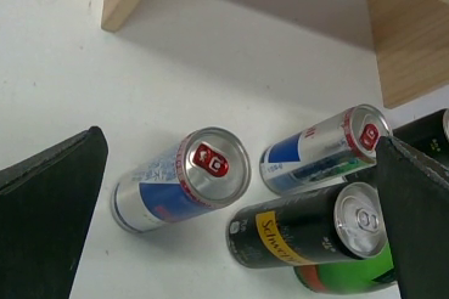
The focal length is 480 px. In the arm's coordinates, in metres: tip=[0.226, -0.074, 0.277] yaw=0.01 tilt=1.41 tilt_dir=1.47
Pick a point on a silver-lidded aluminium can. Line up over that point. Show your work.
Silver-lidded aluminium can: at (201, 175)
Spot straight below the gripper: (37, 253)
Offset right in the image ≈ 0.062 m
Offset up in the image ≈ 0.038 m
Image right, in the arm's axes = (cos(yaw), sin(yaw)) = (cos(0.01), sin(0.01)) = (1.000, 0.010)
Image up, in the arm's axes = (-sin(yaw), cos(yaw)) = (-0.010, 1.000)
Move = offset right × image right + offset up × image up = 0.062 × (1.000, 0.010) + 0.038 × (-0.010, 1.000) = (0.062, 0.039) m
New position = tip + move = (0.226, -0.074) + (0.062, 0.039) = (0.288, -0.035) m
Length of the move = √(0.062² + 0.039²) = 0.073 m
Lined up before the move (within 0.02 m)? 0.073 ≥ 0.02, so no
